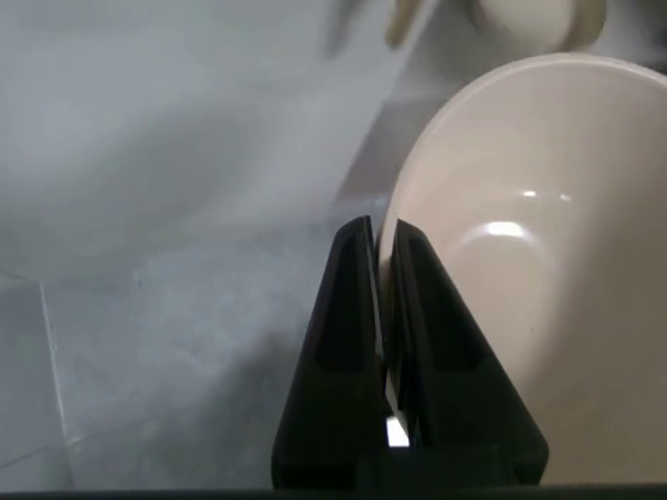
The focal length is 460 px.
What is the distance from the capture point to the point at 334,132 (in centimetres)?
39.2

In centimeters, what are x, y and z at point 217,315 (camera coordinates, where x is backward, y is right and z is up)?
(-72.6, -18.4, -10.5)

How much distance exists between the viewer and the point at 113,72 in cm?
23.0

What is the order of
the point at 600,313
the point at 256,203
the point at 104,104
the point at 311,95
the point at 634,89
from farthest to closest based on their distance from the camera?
the point at 256,203 > the point at 311,95 > the point at 104,104 > the point at 600,313 > the point at 634,89

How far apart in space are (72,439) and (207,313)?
0.258 m

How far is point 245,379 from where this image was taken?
2.351ft

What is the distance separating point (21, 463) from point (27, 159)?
1.469 feet

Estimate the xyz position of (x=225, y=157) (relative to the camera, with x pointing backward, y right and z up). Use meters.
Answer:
(-0.374, -0.088, 0.076)

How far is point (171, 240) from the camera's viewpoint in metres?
0.561

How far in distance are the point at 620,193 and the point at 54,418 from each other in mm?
745

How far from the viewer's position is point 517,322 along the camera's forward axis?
174 mm

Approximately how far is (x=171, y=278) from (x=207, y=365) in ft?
0.489

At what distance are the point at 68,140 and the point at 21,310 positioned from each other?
449 mm

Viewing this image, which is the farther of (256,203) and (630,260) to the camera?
(256,203)

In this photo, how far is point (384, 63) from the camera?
1.005 feet

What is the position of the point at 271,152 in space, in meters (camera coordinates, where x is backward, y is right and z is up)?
(-0.390, -0.053, 0.084)

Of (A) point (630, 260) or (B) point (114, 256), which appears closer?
(A) point (630, 260)

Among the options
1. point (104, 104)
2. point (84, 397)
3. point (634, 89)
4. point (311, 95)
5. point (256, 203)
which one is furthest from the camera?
point (84, 397)

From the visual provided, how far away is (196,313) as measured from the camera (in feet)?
2.365

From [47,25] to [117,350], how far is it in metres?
0.594

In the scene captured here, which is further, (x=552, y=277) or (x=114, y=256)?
(x=114, y=256)

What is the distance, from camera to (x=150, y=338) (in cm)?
70.1

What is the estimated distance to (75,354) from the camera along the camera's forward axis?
0.676 metres
